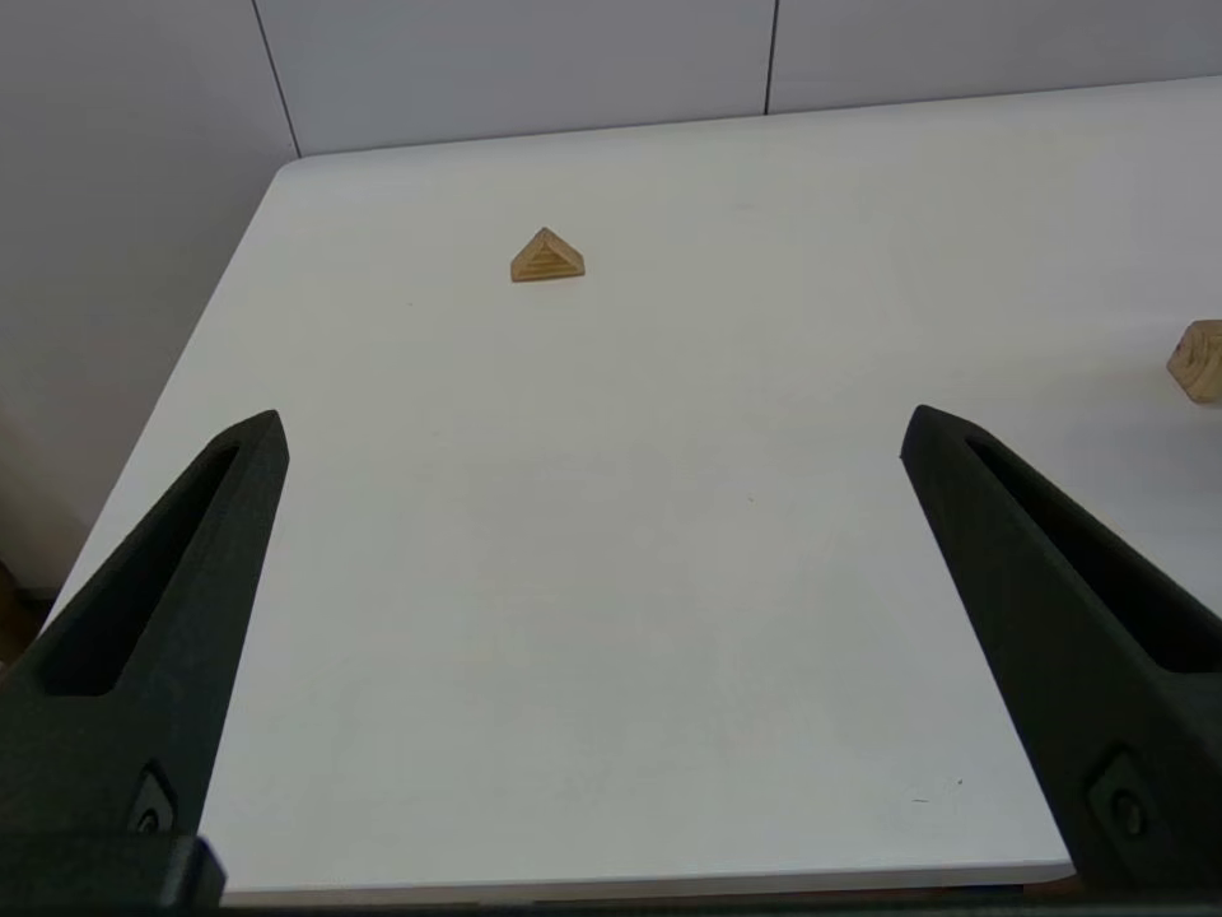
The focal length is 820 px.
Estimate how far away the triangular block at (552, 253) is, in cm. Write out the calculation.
Physical size ≈ 4.0 cm
Edge pixels: (515, 256), (578, 251)
Size in pixels = √((578 - 515)² + (256 - 251)²) = 63 px
Depth = focal length · physical size / size in pixels = 820 · 4.0 / 63 = 52.1 cm
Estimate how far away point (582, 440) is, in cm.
42.0
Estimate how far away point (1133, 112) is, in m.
0.634
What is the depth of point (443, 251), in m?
0.569
